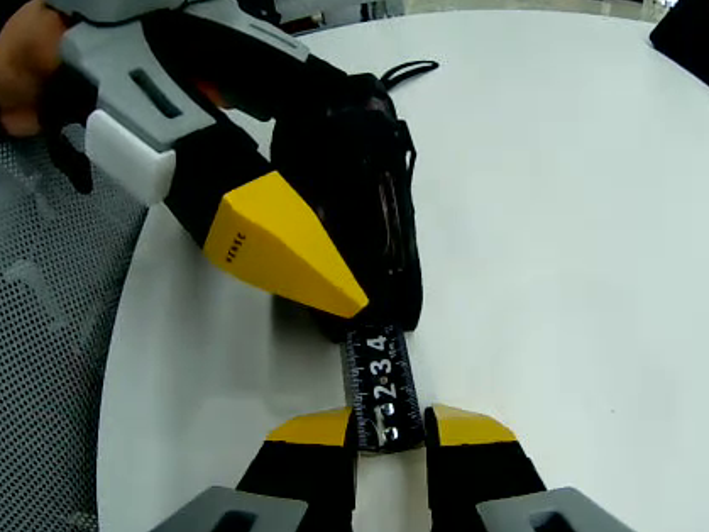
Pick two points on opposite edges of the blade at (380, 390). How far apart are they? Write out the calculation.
True size ≈ 2.4 cm
Edges: (346, 398), (413, 384)
Size in pixels = sqrt((413 - 346)^2 + (398 - 384)^2) = 68 px
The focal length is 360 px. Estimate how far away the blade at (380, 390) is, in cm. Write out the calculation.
Depth = focal length * true size / size in pixels = 360 * 2.4 / 68 = 12.7 cm
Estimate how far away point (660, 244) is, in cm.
15.6
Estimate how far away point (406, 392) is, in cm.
11.6
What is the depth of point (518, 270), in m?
0.160
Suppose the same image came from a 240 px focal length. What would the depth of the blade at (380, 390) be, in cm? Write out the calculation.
Depth = focal length * true size / size in pixels = 240 * 2.4 / 68 = 8.5 cm
